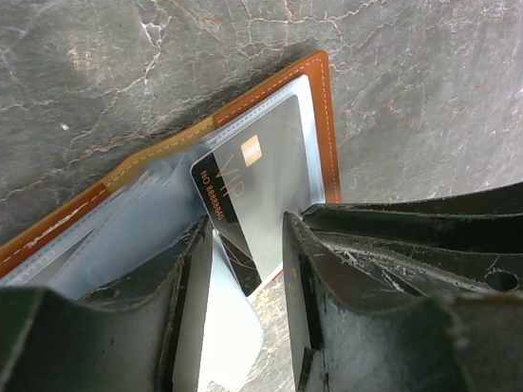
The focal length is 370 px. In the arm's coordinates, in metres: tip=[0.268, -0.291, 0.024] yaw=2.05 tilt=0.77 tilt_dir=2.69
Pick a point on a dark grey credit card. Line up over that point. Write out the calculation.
Dark grey credit card: pixel (259, 171)
Going straight down, the gripper lands at: (240, 222)
Offset right in the image: about 0.010 m
Offset up in the image: about 0.020 m
Image right, in the arm's axes = (cos(yaw), sin(yaw)) = (cos(2.05), sin(2.05)) = (-0.461, 0.887)
Image up, in the arm's axes = (-sin(yaw), cos(yaw)) = (-0.887, -0.461)
Move = offset right * image right + offset up * image up = 0.010 * (-0.461, 0.887) + 0.020 * (-0.887, -0.461) = (-0.022, 0.000) m
New position = tip + move = (0.268, -0.291) + (-0.022, 0.000) = (0.246, -0.291) m
Distance to move = sqrt((-0.022)^2 + 0.000^2) = 0.022 m
Lined up before moving (within 0.02 m)? 0.022 >= 0.02, so no
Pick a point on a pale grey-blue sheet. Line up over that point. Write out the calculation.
Pale grey-blue sheet: pixel (221, 328)
Going straight down, the gripper lands at: (240, 222)
Offset right in the image: about -0.015 m
Offset up in the image: about -0.044 m
Image right, in the arm's axes = (cos(yaw), sin(yaw)) = (cos(2.05), sin(2.05)) = (-0.461, 0.887)
Image up, in the arm's axes = (-sin(yaw), cos(yaw)) = (-0.887, -0.461)
Move = offset right * image right + offset up * image up = -0.015 * (-0.461, 0.887) + (-0.044) * (-0.887, -0.461) = (0.046, 0.007) m
New position = tip + move = (0.268, -0.291) + (0.046, 0.007) = (0.314, -0.284) m
Distance to move = sqrt(0.046^2 + 0.007^2) = 0.047 m
Lined up before moving (within 0.02 m)? 0.047 >= 0.02, so no
